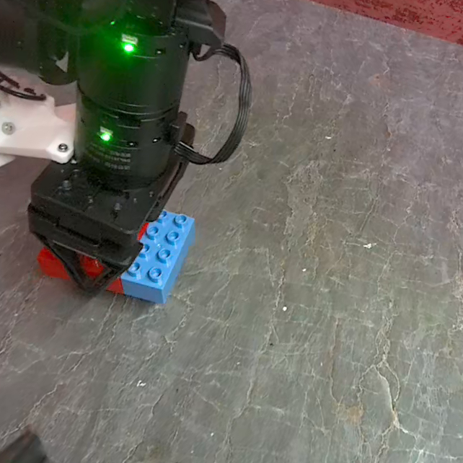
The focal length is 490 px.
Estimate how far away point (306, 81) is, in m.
0.592
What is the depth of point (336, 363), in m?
0.348
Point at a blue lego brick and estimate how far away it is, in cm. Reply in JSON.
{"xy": [146, 283], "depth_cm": 35.5}
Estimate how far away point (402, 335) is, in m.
0.366
